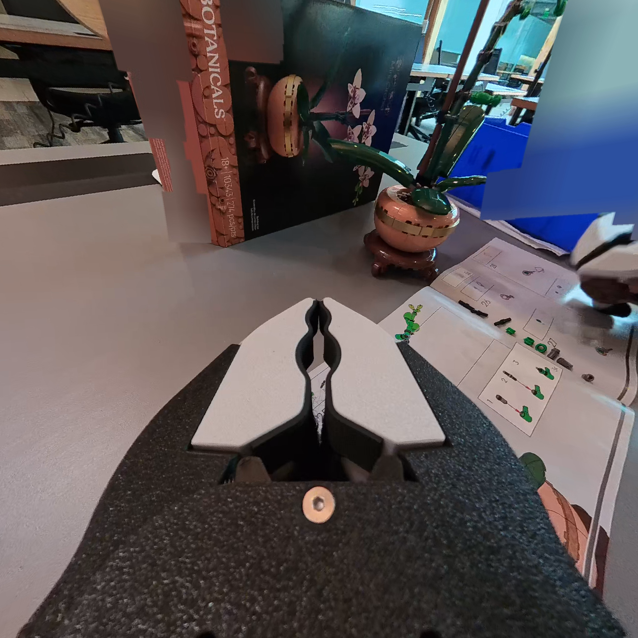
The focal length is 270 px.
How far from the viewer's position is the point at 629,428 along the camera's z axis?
19.1cm

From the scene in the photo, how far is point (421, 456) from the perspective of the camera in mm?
61

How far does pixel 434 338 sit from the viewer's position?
0.753 ft

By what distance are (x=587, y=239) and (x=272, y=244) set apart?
27.8cm

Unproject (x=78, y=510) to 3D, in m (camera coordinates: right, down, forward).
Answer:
(-0.113, 0.090, 0.126)

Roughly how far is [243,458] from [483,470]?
0.053 metres

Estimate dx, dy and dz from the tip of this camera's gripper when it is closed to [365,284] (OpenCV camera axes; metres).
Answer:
(0.048, -0.027, 0.129)

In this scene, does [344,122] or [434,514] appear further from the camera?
[344,122]

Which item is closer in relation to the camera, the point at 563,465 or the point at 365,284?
the point at 563,465

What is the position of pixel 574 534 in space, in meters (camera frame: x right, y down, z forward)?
(0.136, 0.114, 0.142)

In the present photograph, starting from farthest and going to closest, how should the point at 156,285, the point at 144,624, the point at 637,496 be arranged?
the point at 156,285
the point at 637,496
the point at 144,624

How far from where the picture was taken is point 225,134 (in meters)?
0.222

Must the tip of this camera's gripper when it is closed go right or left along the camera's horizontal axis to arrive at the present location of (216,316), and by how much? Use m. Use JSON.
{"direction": "left", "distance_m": 0.084}

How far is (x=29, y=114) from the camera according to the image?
2.581 metres

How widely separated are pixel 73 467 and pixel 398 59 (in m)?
0.443

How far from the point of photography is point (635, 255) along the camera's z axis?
7.27 inches

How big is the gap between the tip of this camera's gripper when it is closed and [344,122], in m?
0.256

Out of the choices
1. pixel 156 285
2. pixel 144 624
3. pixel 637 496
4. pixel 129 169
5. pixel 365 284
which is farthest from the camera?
pixel 129 169

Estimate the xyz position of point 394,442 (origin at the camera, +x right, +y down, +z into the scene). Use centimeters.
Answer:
(1.8, 2.9, 6.4)

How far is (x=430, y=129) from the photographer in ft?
11.248

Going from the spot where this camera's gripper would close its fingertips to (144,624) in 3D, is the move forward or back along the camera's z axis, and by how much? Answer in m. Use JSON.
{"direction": "back", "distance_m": 0.107}

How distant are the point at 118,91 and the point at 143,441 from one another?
6.917 feet

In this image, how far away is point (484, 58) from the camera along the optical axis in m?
0.193

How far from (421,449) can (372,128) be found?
0.376m

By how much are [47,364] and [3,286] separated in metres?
0.103

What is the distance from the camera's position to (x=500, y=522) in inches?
1.98

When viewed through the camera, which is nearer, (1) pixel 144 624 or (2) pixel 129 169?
(1) pixel 144 624
